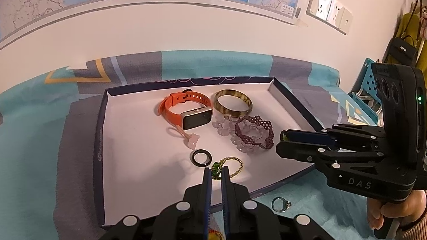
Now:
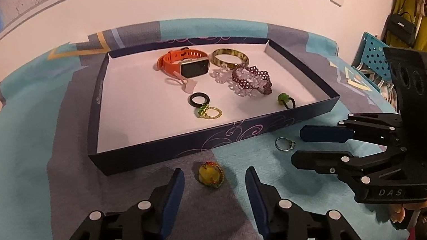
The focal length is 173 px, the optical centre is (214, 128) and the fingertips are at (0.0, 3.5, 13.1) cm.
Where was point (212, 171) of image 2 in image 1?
[213, 238]
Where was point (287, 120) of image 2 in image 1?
[286, 182]
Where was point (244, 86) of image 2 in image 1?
[247, 141]
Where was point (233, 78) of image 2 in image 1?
[236, 131]
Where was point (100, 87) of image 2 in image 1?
[100, 138]
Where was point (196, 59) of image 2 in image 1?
[199, 110]
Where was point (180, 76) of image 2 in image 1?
[183, 131]
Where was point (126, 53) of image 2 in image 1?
[126, 91]
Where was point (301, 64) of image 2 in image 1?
[304, 110]
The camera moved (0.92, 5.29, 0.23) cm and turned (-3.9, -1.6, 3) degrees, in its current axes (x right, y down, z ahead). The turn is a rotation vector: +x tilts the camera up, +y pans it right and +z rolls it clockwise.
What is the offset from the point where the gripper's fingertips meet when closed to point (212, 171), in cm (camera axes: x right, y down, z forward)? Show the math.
Match in image 1: (213, 238)
Lens distortion: too large to triangulate
Estimated depth ≈ 13.2 cm
Right of the camera = (x - centre x) · depth / focal length = (212 - 214) · 13.2 / 173 = -0.2 cm
Down from the camera = (y - centre y) · depth / focal length = (171 - 128) · 13.2 / 173 = 3.3 cm
From the fingertips = (right, down, depth) - fingertips = (-0.2, 3.3, 13.2) - (0.0, 3.5, 13.1) = (-0.2, -0.2, 0.1) cm
Between the fingers? yes
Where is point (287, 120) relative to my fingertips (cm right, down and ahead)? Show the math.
Match in image 1: (286, 182)
Lens distortion: too large to triangulate
Estimated depth ≈ 17.3 cm
Right of the camera ≈ 7.8 cm
Down from the camera ≈ -0.8 cm
From the fingertips = (right, down, depth) - fingertips = (7.8, -0.8, 17.3) - (0.0, 3.5, 13.1) = (7.8, -4.3, 4.2) cm
Between the fingers? no
